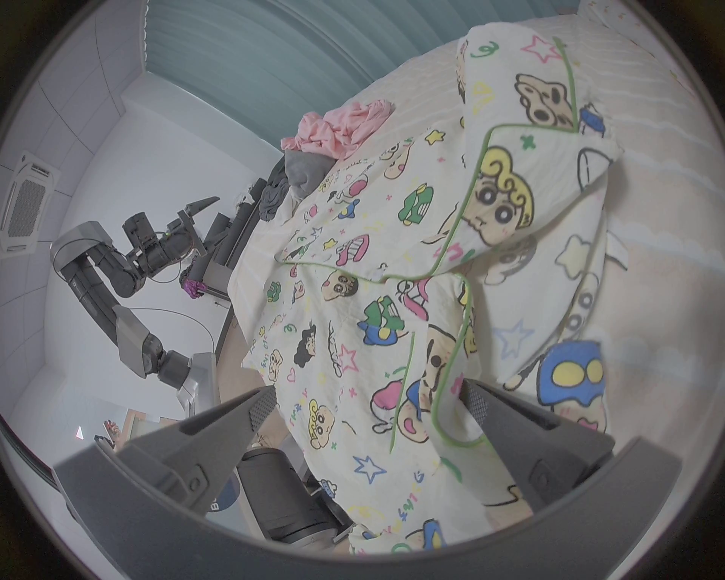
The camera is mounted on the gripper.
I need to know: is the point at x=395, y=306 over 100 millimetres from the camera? Yes.
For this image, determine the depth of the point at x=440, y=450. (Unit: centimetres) The depth is 9.3 centimetres.
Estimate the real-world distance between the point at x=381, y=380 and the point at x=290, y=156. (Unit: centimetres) 56.1 centimetres or so.
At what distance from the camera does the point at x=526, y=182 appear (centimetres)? It's roughly 6.7 centimetres from the lens.
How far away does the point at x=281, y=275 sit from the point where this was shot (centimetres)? Around 37.7 centimetres.
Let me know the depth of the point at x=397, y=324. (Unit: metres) It's 0.157 metres away.
